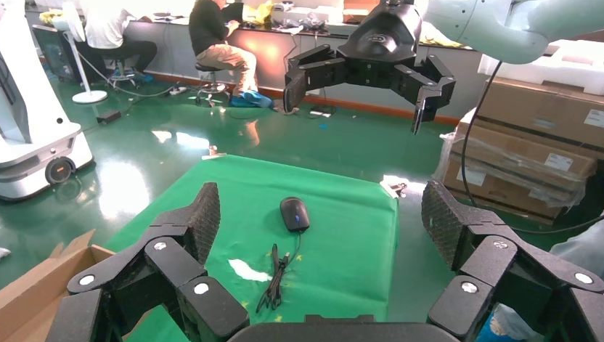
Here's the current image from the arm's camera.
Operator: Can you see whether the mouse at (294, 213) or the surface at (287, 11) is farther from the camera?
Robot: surface at (287, 11)
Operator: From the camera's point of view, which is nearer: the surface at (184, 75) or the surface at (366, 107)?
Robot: surface at (366, 107)
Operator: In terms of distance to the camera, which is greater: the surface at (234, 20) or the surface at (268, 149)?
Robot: surface at (234, 20)
